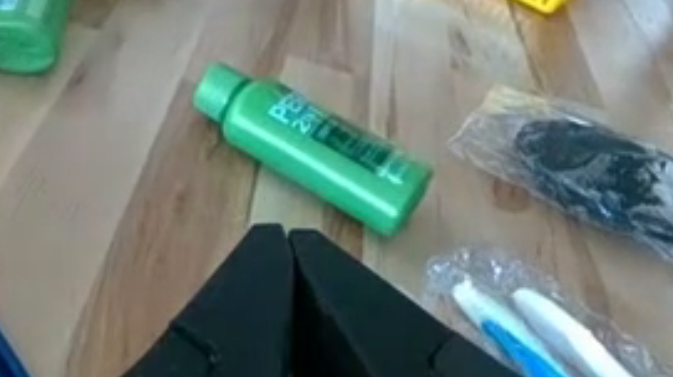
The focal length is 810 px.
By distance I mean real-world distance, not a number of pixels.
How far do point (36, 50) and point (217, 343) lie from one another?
0.280 m

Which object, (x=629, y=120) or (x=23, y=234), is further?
(x=629, y=120)

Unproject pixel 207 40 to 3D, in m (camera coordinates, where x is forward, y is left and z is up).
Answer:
(0.395, 0.065, 0.074)

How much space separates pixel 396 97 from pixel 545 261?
11.3 cm

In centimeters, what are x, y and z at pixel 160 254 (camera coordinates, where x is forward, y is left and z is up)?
(27.8, 6.2, -2.3)

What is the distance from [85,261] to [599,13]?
454 millimetres

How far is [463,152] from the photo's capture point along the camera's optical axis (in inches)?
15.43

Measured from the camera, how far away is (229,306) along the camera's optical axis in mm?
80

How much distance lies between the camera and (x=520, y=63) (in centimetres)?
49.1

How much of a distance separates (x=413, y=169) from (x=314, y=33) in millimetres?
144

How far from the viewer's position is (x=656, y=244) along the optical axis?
37.9cm

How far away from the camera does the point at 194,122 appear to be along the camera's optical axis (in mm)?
341

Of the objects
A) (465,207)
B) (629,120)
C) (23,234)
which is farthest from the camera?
(629,120)

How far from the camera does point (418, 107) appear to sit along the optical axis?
0.411 metres

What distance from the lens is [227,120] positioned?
32.5cm

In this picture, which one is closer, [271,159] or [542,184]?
[271,159]

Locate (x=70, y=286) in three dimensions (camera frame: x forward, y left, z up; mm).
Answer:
(253, 86, -32)

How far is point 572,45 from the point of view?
536mm

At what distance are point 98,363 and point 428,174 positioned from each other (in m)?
0.152

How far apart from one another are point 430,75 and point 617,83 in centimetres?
13.7

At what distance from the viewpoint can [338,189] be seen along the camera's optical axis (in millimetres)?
312

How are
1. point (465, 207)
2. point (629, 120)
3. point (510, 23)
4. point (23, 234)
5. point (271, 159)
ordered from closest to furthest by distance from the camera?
point (23, 234) → point (271, 159) → point (465, 207) → point (629, 120) → point (510, 23)

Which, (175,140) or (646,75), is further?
(646,75)
